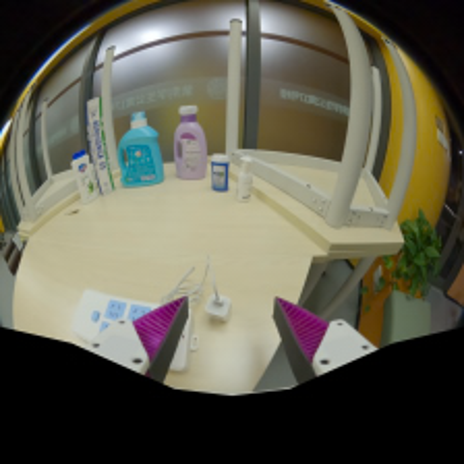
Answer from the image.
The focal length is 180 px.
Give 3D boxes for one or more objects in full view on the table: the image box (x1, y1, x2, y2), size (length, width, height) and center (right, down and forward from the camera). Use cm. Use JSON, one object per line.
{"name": "white power plug", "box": [205, 265, 232, 321], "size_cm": [4.4, 3.5, 3.4], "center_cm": [-1.8, 10.6, 24.9]}

